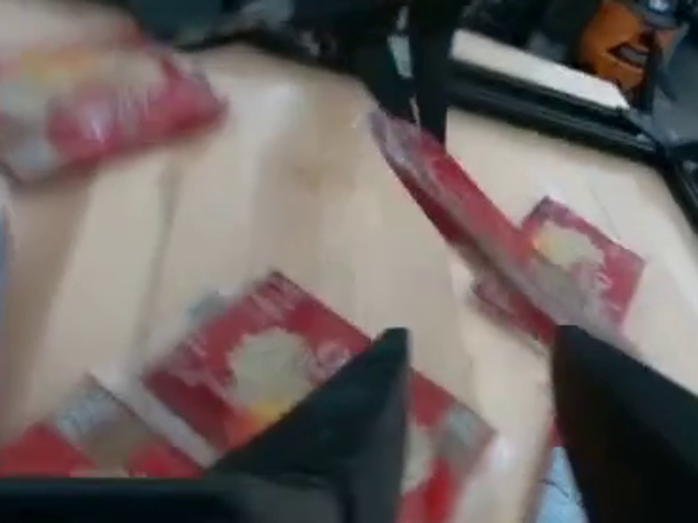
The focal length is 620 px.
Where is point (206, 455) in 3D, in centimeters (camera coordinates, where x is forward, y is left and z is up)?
(28.8, 6.3, -8.7)

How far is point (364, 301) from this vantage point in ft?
1.269

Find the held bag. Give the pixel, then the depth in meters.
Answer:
(455,204), 0.166 meters

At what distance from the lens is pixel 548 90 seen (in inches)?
25.63

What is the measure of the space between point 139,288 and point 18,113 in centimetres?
13.8

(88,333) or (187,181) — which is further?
(187,181)

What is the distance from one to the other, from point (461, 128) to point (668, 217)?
0.232 meters

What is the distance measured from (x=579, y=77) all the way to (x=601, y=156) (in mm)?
172

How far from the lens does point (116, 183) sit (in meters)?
0.388

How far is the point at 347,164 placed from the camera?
476 mm

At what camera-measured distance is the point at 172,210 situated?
0.388 meters

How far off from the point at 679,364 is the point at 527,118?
0.284 meters

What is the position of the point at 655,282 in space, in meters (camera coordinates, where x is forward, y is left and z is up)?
(0.505, -0.265, -0.018)

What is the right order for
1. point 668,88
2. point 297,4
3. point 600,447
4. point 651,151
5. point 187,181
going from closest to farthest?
point 600,447 → point 297,4 → point 187,181 → point 651,151 → point 668,88

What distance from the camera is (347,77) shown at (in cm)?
56.4

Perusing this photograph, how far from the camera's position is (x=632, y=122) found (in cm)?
66.6

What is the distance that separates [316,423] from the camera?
70mm

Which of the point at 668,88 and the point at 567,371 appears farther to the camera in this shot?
the point at 668,88
